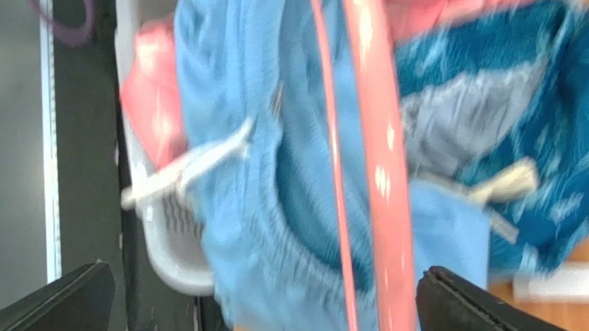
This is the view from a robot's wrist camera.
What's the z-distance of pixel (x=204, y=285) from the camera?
15.2 in

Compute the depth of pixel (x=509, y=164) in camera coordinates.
16.2 in

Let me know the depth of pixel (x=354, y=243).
12.8 in

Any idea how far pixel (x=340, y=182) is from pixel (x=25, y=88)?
13.0 in

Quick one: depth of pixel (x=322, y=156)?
14.3 in

